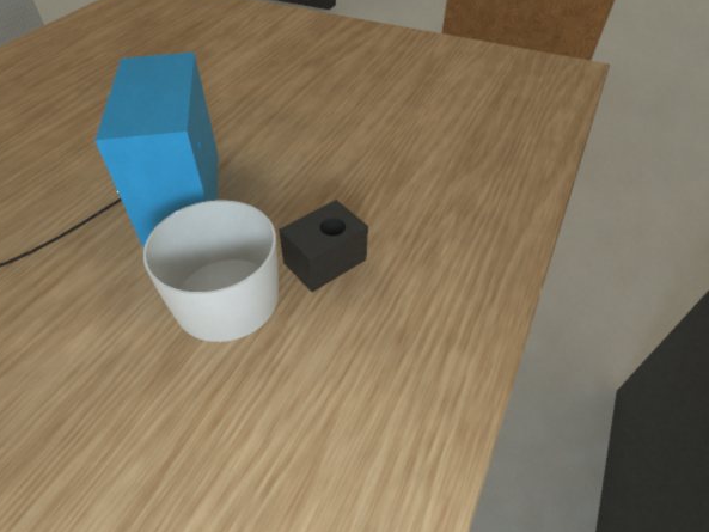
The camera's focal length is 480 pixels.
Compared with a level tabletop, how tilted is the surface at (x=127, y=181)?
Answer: 90 deg.
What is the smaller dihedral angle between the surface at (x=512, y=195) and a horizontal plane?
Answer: 0 deg.
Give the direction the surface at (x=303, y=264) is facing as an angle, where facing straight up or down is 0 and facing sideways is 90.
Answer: 90 deg.
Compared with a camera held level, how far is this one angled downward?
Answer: 48 deg.
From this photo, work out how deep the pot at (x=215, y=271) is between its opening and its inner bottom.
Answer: 7 cm.
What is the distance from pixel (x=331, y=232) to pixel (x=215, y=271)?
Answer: 12 cm.
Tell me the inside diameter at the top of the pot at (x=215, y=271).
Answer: 10 cm.
